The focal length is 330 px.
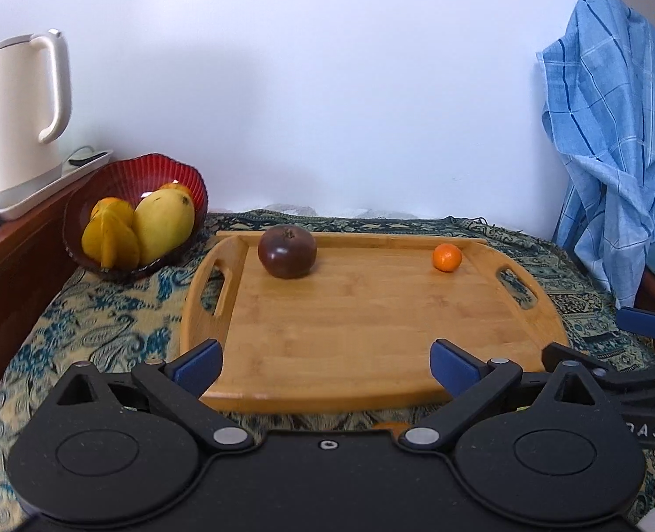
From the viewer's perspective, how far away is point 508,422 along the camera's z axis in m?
0.059

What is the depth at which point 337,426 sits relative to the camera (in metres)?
0.214

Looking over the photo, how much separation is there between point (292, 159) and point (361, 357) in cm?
42.9

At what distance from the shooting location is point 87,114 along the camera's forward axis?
482 millimetres

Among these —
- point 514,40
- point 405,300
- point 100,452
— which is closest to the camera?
point 100,452

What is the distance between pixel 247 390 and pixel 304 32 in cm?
55.2

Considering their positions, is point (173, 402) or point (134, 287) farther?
point (134, 287)

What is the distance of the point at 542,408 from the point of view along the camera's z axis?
0.062m

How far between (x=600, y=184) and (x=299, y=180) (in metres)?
0.661

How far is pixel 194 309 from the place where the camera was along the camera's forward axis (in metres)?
0.257

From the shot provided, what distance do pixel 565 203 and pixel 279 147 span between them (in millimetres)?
629

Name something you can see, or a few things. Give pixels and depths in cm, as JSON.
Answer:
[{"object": "yellow starfruit", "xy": [110, 240], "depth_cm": 30.6}, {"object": "small orange tangerine", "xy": [447, 258], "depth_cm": 38.1}, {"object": "dark purple-brown round fruit", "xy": [286, 251], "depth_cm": 34.3}, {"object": "red ribbed bowl", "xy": [124, 179], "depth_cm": 42.6}, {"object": "wooden tray", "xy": [365, 336], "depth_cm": 28.8}, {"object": "yellow mango", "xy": [163, 225], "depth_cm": 34.6}]

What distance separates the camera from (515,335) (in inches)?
11.48

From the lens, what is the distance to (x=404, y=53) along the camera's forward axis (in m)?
0.489

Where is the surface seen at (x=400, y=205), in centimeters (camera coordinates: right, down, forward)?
(14.6, -12.1, 64.2)

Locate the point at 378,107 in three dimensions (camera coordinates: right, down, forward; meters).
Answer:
(0.092, -0.288, 0.542)

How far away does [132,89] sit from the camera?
0.476m

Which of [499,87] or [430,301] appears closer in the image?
[430,301]
